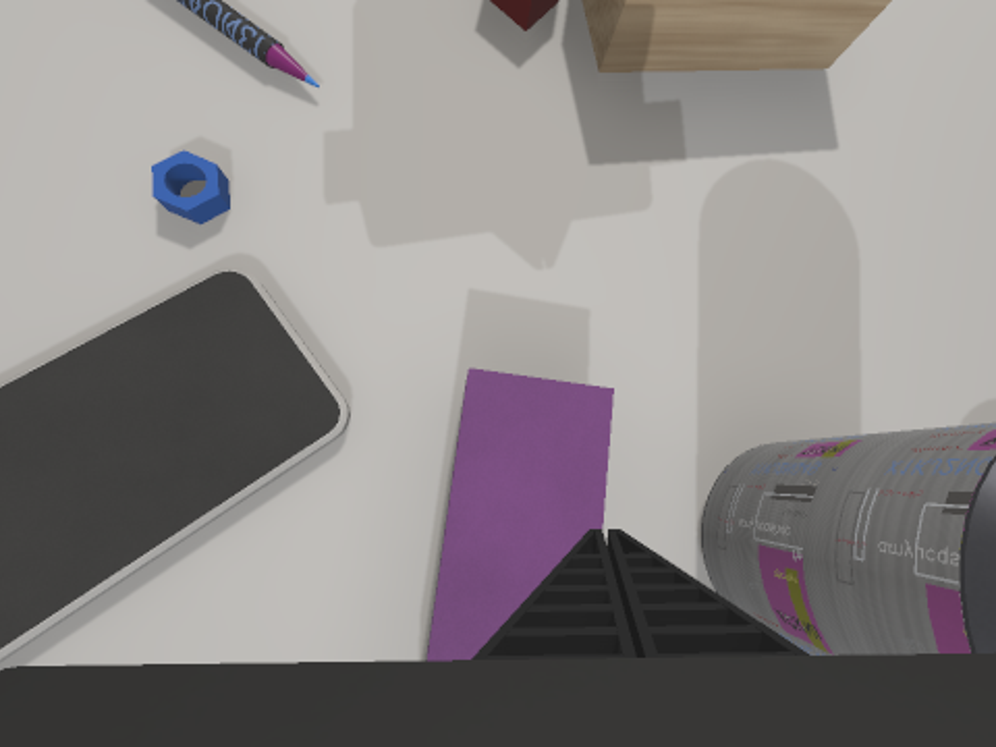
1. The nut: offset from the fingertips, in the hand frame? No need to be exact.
I'd say 14 cm left, 9 cm up and 9 cm forward.
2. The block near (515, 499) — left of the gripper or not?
yes
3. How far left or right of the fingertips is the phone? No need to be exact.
That's 15 cm left.
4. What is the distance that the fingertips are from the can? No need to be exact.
The gap is 7 cm.
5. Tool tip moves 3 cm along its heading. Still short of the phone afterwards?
yes
